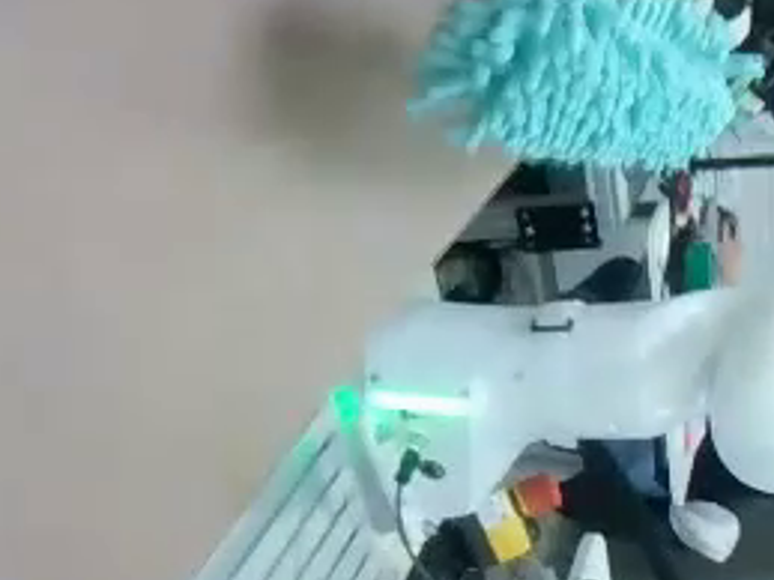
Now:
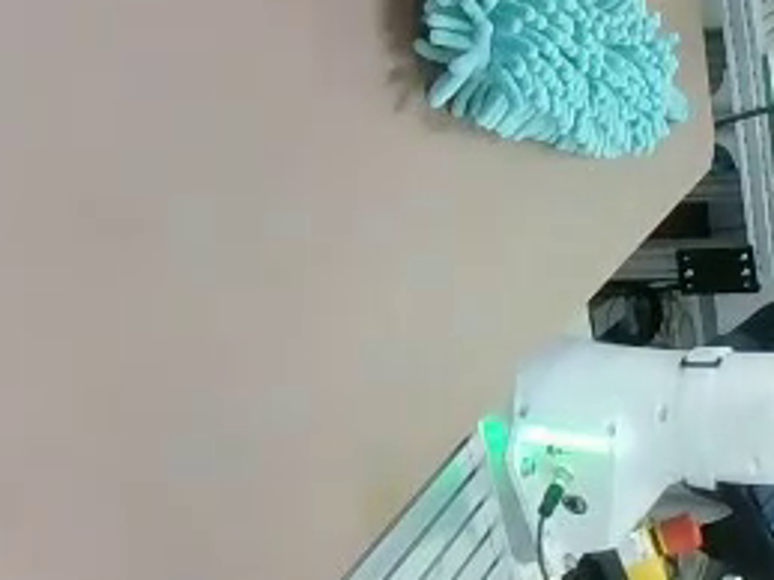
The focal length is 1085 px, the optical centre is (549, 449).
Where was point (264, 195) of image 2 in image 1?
[105, 161]
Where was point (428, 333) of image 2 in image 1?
[279, 300]
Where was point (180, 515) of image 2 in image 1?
[33, 507]
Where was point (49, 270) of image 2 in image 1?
out of view
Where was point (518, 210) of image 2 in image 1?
[365, 170]
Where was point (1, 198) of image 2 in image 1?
out of view
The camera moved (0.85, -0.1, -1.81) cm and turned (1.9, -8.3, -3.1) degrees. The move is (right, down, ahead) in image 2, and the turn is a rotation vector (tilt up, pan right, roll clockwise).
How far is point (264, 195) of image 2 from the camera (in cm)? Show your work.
Same point in image 1: (105, 161)
Lens distortion: too large to triangulate
Estimated depth: about 40.3 cm
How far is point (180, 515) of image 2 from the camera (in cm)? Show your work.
Same point in image 1: (33, 507)
Lens distortion: too large to triangulate
Estimated depth: about 37.3 cm
